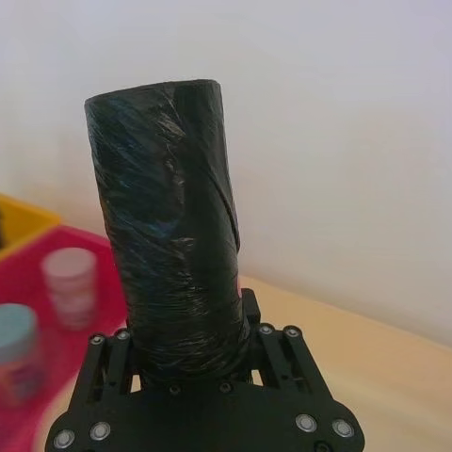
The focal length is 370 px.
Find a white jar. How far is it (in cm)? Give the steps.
Position in the image: (70, 267)
Edges: (68, 248), (68, 328)
Apparent span = 328 - 248 = 80 px
Real span ≈ 8.4 cm
Distance = focal length · real span / apparent span = 370 · 8.4 / 80 = 38.9 cm
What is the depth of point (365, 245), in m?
0.342
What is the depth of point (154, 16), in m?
0.349
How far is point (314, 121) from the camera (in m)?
0.317
